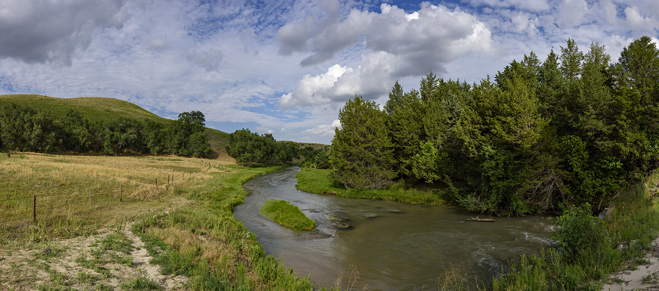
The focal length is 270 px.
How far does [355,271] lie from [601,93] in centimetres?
2170

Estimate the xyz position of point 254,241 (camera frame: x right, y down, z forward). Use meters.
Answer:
(-4.77, 6.14, 17.53)

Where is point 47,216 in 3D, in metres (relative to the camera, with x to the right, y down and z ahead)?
(-15.19, 3.83, 14.80)

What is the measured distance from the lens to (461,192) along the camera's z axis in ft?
97.1

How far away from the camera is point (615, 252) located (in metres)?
9.16

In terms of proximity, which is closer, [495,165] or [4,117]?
[495,165]

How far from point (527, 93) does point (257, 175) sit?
55.7 meters

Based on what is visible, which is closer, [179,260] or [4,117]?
[179,260]

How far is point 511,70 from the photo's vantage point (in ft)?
112

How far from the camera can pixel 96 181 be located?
88.1ft

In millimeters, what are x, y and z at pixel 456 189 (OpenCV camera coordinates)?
(13584, 4694, 29297)

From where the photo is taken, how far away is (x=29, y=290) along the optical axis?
7570mm

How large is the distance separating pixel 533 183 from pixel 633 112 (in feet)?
25.6

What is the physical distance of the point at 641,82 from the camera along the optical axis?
19.3 m

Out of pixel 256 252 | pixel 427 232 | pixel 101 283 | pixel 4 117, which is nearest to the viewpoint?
pixel 101 283

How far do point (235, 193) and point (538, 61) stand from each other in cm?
4737

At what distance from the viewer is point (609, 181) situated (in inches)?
766

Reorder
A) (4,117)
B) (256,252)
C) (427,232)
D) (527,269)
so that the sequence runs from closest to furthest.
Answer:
(527,269), (256,252), (427,232), (4,117)

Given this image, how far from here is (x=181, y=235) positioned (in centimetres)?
1473

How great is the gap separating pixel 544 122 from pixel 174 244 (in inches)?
1069

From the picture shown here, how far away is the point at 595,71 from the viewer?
21375mm

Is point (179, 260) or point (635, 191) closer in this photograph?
point (179, 260)

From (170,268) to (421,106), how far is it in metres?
42.5
